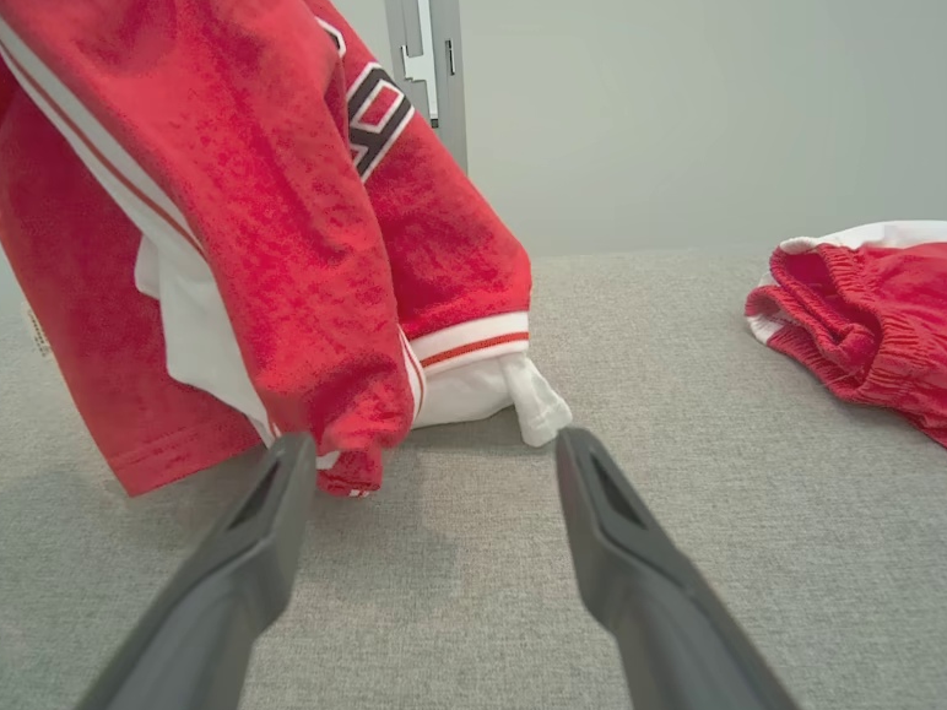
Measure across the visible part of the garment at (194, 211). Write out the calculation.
Real size ≈ 15.7 cm
Opposite edges: (15, 267), (433, 137)
Apparent size = √((433 − 15)² + (267 − 137)²) = 438 px
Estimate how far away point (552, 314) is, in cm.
39.1
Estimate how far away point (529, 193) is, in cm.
77.2
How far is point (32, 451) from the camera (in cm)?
32.9
